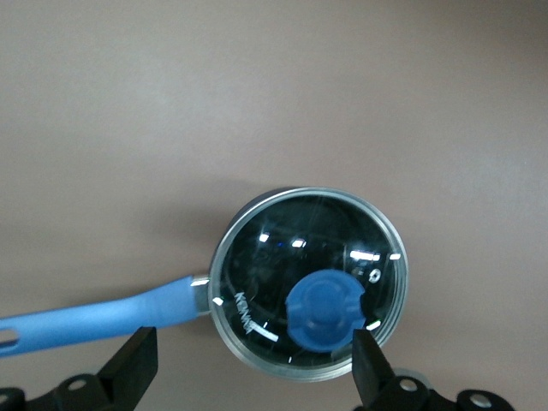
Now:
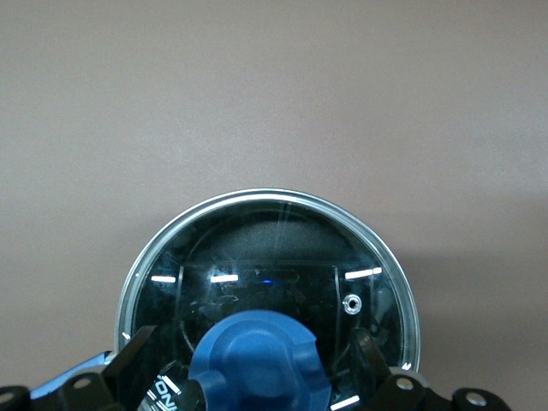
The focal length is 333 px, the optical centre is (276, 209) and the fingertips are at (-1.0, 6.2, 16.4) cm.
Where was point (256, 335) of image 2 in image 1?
[325, 284]
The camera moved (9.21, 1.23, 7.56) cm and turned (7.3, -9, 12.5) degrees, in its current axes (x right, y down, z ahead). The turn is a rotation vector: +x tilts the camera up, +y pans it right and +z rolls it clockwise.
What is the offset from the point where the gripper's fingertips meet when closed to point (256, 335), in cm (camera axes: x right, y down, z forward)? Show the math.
Match in image 1: (325, 284)
Lens distortion: small
With the camera's turn undone = (325, 284) rotated by (-7.3, 9, -12.5) degrees = (404, 314)
Disparity in x = 404 − 256 = 148 px
Pixels from centre = 404 − 276 = 128 px
Depth = (focal length × move right − pixels from centre × move ahead) ÷ disparity = (333 × 9.21 − 128 × 7.56) ÷ 148 = (3066.93 − 967.68) ÷ 148 = 2099.25 ÷ 148 = 14.2 cm
Right of the camera = (x − centre x) × depth ÷ focal length = (256 − 276) × 14.2 ÷ 333 = -0.9 cm
Down from the camera = (y − centre y) × depth ÷ focal length = (335 − 209) × 14.2 ÷ 333 = 5.4 cm
Offset = (right, down, depth) − fingertips = (-0.9, 5.4, 14.2) − (-1.0, 6.2, 16.4) = (0.1, -0.8, -2.2) cm
Between the fingers? yes
